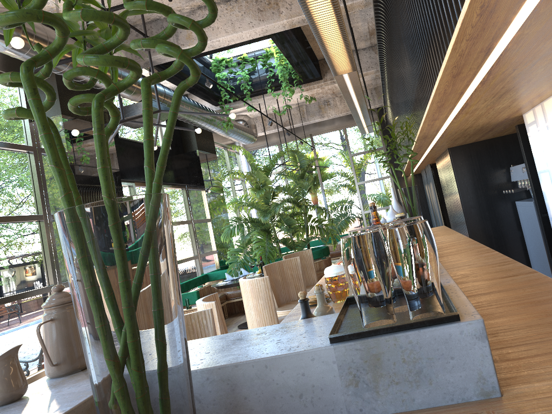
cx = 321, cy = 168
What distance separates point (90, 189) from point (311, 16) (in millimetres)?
4796

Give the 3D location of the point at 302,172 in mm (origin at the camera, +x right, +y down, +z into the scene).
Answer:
(-401, 83, 9835)

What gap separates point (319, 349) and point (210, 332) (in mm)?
1639

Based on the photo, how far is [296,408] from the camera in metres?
0.99

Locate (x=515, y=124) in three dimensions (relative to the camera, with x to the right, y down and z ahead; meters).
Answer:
(2.24, -0.51, 5.52)

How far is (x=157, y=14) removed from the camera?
20.3 ft

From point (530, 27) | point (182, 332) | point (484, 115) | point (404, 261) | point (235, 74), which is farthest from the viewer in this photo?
point (235, 74)

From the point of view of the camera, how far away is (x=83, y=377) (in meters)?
1.18

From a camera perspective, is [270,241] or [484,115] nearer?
[484,115]

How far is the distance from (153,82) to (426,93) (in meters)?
2.71

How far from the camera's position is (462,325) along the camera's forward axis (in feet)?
3.12

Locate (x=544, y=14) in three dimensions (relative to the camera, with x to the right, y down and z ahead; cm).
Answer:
(84, -58, 180)

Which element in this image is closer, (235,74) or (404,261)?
(404,261)

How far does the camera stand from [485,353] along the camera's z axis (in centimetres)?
94

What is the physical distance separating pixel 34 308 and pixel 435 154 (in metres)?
5.65

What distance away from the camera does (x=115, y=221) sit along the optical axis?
0.81m

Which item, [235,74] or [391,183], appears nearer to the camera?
[235,74]

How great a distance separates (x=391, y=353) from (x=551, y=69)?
243cm

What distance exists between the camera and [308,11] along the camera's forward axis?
200 cm

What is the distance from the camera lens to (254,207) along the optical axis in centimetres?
976

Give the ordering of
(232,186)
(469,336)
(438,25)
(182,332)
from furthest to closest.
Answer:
(232,186)
(438,25)
(469,336)
(182,332)

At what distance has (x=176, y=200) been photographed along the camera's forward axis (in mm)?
9107

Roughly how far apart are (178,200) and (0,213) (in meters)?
4.27
